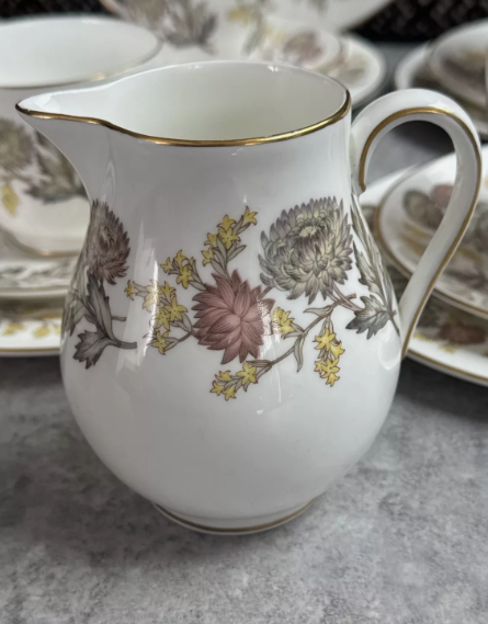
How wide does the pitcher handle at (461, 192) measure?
About 3.0 cm.
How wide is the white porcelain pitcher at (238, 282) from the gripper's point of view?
About 10.3 cm.
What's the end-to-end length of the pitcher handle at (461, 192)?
About 6.1 cm.
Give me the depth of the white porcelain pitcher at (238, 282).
About 23.1 cm.
